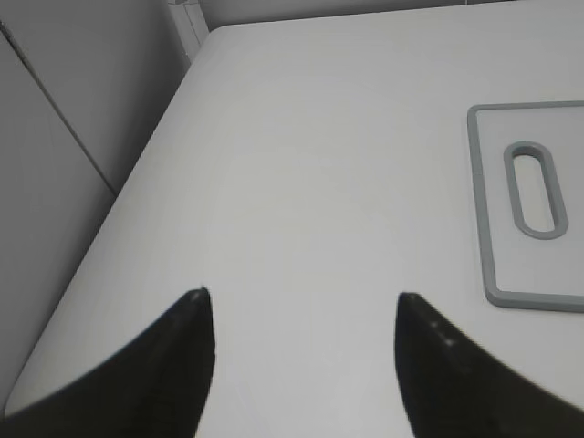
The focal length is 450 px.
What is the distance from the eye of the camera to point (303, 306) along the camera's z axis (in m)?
0.365

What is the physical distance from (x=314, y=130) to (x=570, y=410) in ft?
1.468

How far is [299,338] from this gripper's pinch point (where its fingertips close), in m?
0.239

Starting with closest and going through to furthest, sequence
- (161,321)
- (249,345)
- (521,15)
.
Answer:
(161,321)
(249,345)
(521,15)

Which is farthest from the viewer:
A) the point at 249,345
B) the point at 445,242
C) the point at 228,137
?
the point at 228,137

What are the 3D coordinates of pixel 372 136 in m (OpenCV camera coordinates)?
(0.083, -0.073, 0.477)

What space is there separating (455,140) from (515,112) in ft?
0.215

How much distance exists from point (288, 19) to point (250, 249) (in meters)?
0.412

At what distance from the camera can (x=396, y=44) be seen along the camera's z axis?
1.885 ft

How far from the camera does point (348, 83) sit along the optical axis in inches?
21.36

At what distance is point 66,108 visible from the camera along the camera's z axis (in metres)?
0.442

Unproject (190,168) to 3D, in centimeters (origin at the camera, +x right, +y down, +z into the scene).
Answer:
(-11.6, -4.1, 50.0)

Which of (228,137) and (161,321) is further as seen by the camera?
(228,137)

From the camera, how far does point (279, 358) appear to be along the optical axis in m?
0.341

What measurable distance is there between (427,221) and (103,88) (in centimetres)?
37.7

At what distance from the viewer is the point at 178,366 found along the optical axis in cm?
9.3

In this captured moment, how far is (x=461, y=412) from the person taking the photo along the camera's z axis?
0.075 metres

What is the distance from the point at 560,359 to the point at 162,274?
32.2cm

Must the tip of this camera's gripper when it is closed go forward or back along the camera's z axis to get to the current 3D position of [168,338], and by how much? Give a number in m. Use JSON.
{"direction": "back", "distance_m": 0.029}

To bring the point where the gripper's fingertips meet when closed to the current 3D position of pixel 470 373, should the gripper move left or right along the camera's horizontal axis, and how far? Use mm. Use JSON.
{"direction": "right", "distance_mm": 28}

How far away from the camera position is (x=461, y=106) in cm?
47.9

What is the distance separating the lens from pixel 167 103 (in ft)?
2.149

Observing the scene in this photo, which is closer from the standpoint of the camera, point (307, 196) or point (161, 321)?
point (161, 321)

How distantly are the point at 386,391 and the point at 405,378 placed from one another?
226 millimetres

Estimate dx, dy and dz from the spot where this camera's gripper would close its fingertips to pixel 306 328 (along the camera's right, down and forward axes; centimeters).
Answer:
(0.7, 6.4, 23.3)

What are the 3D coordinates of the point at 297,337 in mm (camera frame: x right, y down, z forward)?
(3, 103, 349)

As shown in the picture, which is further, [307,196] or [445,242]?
[307,196]
